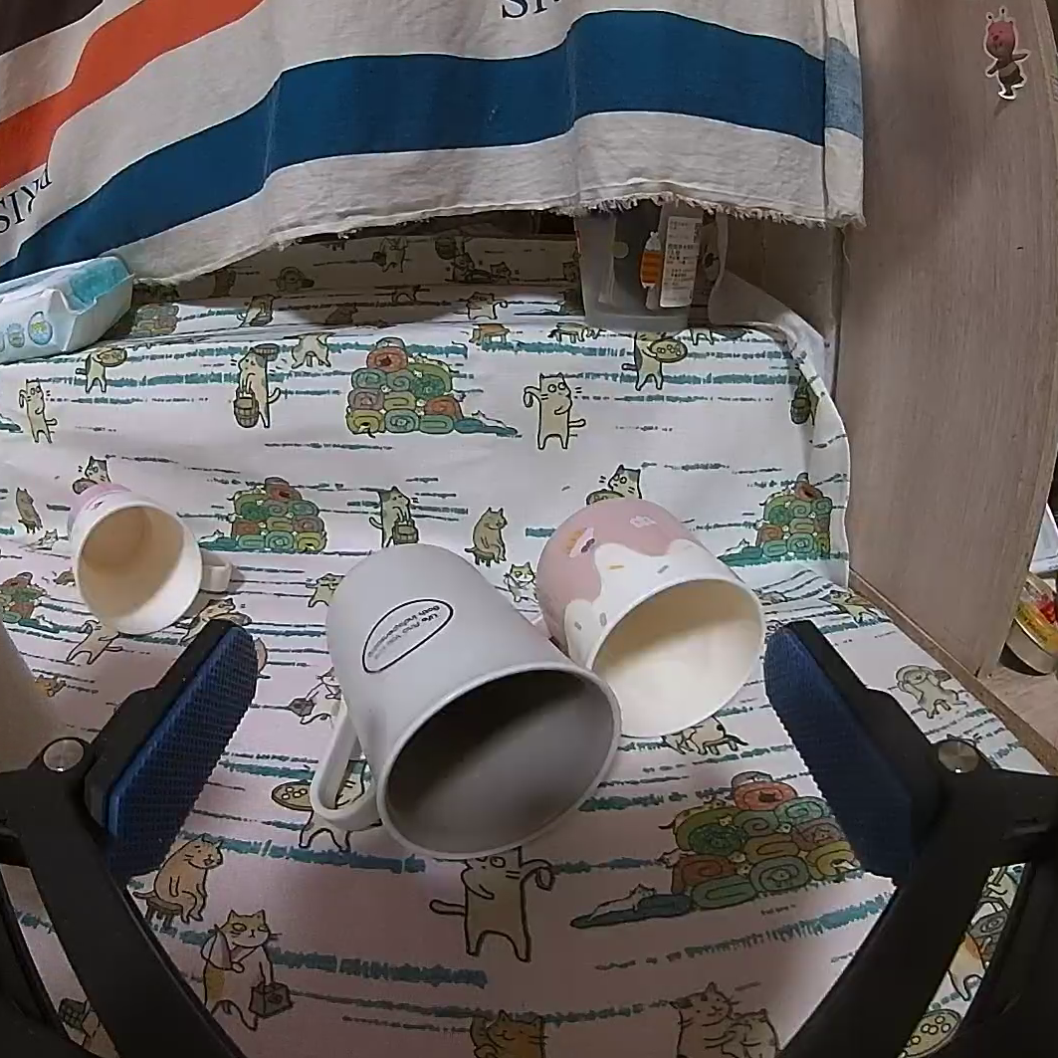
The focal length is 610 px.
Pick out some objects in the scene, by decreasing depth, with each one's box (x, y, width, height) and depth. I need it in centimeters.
- clear plastic container: [577, 202, 126, 130]; 36.8 cm
- small white mug: [70, 484, 161, 151]; 33.0 cm
- pink and white cup: [536, 499, 228, 238]; 22.5 cm
- gray mug: [310, 544, 310, 315]; 22.3 cm

